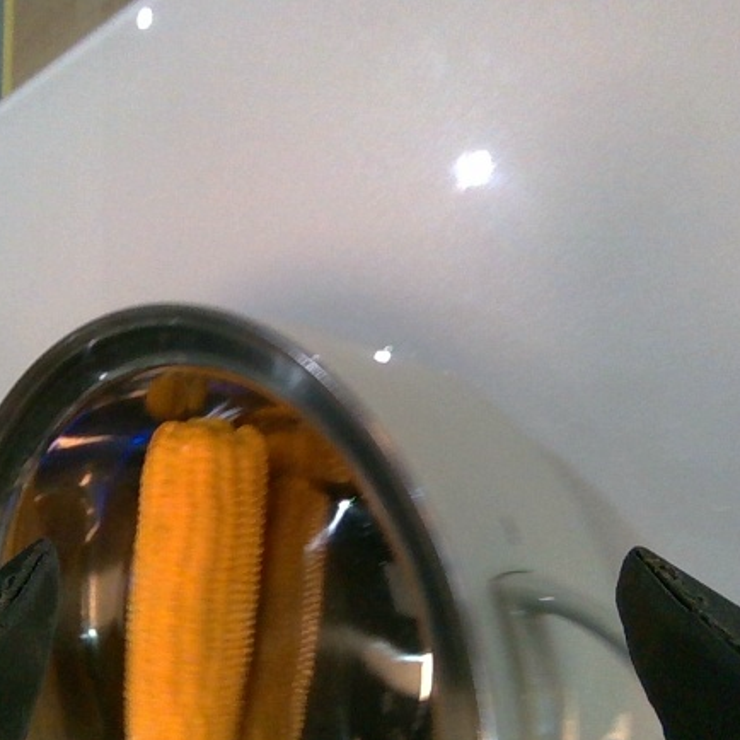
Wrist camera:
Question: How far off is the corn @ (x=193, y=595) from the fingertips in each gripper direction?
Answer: 4.3cm left, 12.3cm down, 11.7cm forward

